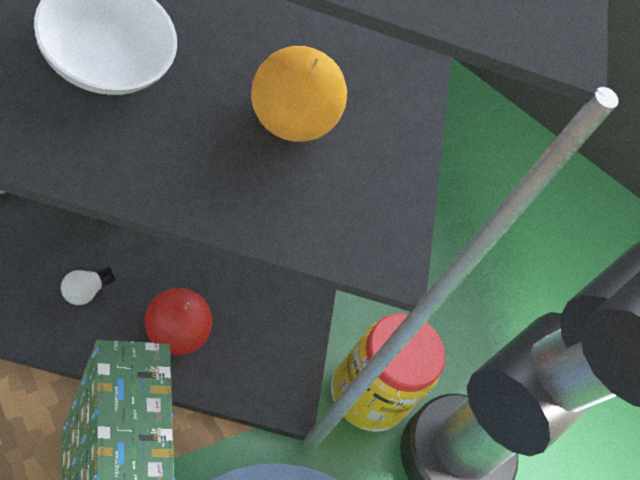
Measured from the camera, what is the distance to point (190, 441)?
47.02 inches

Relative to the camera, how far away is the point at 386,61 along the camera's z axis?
1.114 metres

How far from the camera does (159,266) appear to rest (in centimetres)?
126.9

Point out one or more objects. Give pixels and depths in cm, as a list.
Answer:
- bulb [85,284]: 119.4 cm
- jar [396,380]: 117.0 cm

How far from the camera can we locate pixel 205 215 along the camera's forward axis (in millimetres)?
968

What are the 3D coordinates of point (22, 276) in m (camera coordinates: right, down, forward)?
(-0.295, 0.036, 1.214)

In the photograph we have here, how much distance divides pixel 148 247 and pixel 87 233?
6.4 cm

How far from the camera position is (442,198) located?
1451 mm

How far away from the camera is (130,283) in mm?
1248

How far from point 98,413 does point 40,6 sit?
0.328 m

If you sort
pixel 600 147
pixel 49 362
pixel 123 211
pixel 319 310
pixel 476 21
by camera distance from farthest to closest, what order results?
pixel 600 147
pixel 319 310
pixel 49 362
pixel 123 211
pixel 476 21

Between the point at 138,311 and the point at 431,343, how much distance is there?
29.6 cm

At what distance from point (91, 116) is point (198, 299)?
0.910ft

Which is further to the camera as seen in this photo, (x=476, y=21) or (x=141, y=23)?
(x=141, y=23)

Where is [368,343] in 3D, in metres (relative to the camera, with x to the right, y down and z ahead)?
(0.047, 0.100, 1.186)

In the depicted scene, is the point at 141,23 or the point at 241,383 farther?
the point at 241,383

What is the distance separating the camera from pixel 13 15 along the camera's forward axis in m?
1.006

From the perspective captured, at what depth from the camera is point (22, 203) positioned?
125.5cm
